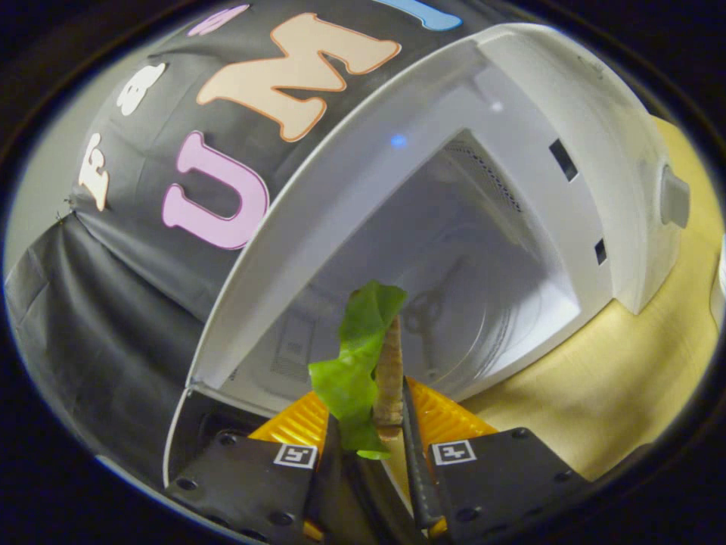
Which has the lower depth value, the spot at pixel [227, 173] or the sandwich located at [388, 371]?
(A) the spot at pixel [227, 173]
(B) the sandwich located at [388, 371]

(B) the sandwich located at [388, 371]

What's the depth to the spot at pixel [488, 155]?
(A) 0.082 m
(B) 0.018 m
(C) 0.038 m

(A) 0.082 m

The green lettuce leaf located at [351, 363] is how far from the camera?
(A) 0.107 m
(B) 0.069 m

(A) 0.107 m

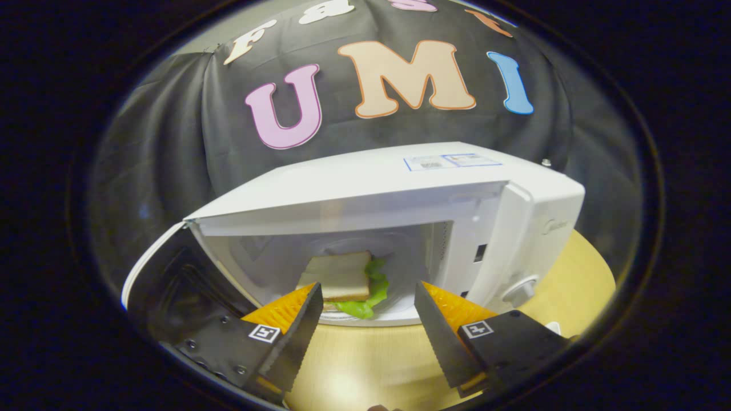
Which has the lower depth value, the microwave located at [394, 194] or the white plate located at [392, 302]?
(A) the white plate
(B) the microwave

(B) the microwave

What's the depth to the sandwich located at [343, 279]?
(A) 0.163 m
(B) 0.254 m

(B) 0.254 m

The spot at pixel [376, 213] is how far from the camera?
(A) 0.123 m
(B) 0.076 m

(A) 0.123 m

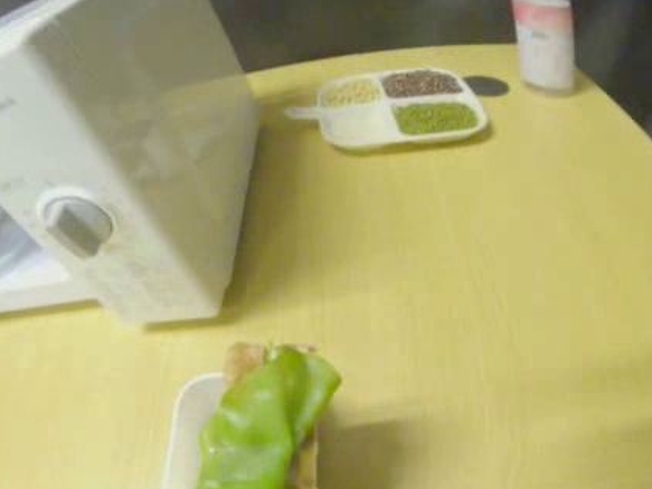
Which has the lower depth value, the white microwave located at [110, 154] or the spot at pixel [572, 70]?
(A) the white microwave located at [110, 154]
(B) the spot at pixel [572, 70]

(A) the white microwave located at [110, 154]

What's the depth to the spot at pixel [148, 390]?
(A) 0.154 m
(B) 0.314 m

(B) 0.314 m

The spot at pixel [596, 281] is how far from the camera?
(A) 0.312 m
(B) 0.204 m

(A) 0.312 m

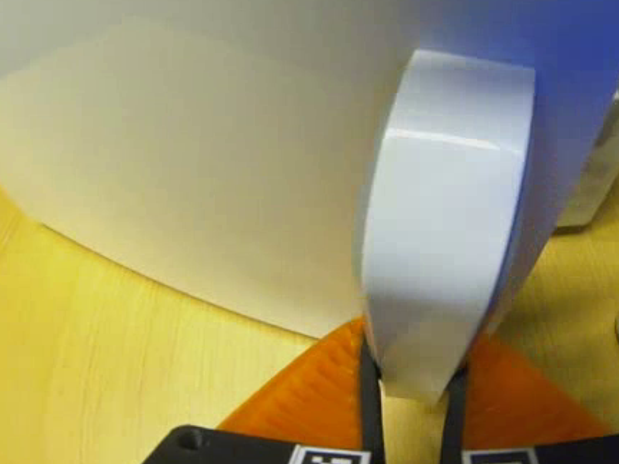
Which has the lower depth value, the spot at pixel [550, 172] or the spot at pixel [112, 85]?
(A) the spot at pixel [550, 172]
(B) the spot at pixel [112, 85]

(A) the spot at pixel [550, 172]

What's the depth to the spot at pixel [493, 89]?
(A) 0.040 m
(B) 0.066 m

(B) 0.066 m

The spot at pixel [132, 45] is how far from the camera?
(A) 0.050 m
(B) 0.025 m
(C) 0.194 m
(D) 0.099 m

(D) 0.099 m

